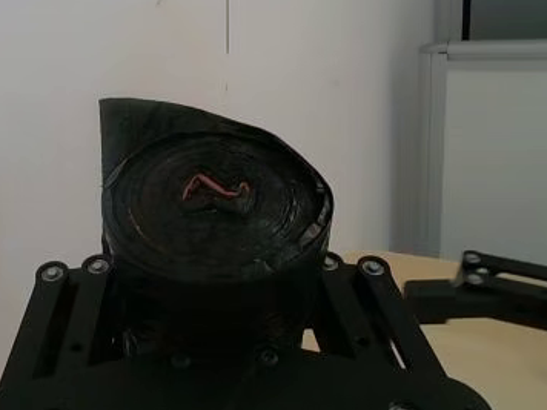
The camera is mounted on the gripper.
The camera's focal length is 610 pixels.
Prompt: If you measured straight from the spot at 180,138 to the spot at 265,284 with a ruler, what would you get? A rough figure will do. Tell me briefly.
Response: As the crow flies, the spot at 180,138 to the spot at 265,284 is 2 in.

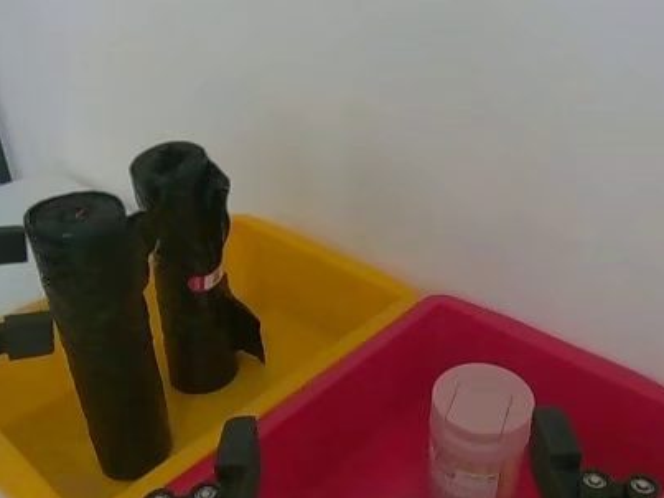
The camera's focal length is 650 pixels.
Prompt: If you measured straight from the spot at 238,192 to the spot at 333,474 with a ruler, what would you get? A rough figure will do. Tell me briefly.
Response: As the crow flies, the spot at 238,192 to the spot at 333,474 is 10 in.

